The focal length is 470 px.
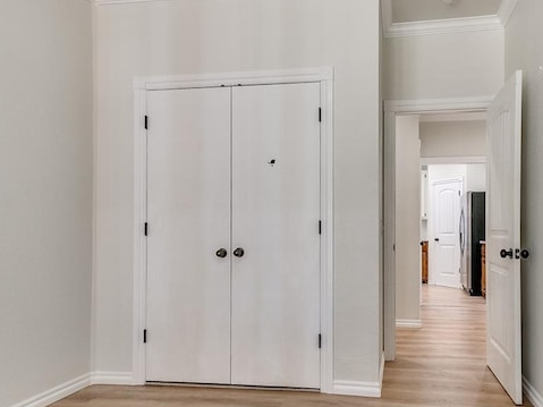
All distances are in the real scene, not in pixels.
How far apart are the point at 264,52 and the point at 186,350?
2.03 meters

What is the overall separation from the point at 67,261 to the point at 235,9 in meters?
1.96

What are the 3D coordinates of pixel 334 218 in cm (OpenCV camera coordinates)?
(40, 9, 298)

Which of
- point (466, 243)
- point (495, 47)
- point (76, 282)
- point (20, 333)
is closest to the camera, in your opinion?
point (20, 333)

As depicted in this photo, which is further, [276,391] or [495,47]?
[495,47]

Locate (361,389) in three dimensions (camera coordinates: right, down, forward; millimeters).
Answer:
(554, 1149, 2886)

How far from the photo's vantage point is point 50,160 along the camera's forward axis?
2890 millimetres

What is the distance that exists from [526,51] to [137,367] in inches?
127

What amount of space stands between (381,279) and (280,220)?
844mm

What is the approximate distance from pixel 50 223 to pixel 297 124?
1628 millimetres

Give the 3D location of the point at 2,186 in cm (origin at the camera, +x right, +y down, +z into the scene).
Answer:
(-141, -9, 253)

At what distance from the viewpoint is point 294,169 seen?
3044 millimetres

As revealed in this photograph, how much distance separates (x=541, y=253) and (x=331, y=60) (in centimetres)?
169

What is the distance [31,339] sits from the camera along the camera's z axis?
8.81 feet

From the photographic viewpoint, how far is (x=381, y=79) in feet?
11.2

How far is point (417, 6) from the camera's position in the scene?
3455 millimetres

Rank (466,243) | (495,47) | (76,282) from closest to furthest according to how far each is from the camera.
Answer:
(76,282), (495,47), (466,243)

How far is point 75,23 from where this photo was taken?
3155 millimetres

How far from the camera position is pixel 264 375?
119 inches

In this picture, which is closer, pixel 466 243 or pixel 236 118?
pixel 236 118

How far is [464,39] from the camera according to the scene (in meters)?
3.70

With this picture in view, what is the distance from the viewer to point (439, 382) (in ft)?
10.2

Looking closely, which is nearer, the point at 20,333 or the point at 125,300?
the point at 20,333
